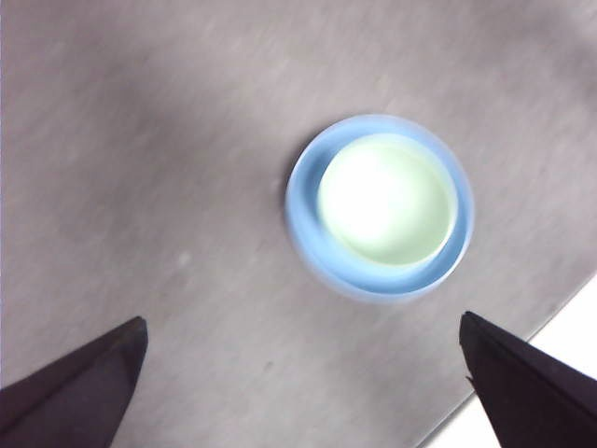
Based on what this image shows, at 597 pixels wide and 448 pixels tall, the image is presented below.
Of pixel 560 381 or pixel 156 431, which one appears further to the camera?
pixel 156 431

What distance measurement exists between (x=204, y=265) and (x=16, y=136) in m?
0.236

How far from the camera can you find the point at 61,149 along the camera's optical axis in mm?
442

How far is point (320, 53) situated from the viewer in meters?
0.510

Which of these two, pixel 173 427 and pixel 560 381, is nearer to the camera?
pixel 560 381

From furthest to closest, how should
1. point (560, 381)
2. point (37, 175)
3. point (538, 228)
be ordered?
1. point (538, 228)
2. point (37, 175)
3. point (560, 381)

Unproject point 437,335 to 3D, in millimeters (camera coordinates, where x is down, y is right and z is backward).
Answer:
(118, 141, -452)

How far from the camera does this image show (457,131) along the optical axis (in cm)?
51.2

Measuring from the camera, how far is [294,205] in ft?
1.454

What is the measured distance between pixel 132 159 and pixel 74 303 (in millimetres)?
156

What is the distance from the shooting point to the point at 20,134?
17.31 inches

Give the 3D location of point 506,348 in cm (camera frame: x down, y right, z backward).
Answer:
(2.8, 4.6, -9.7)

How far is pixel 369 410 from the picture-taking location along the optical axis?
0.425 meters

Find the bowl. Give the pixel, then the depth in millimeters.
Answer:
(387,199), 468 millimeters

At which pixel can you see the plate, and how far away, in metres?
(304,225), 0.448 metres

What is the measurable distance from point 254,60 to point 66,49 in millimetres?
204

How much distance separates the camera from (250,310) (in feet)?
1.410

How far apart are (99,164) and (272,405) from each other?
11.89 inches

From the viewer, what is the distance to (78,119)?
45.2 cm
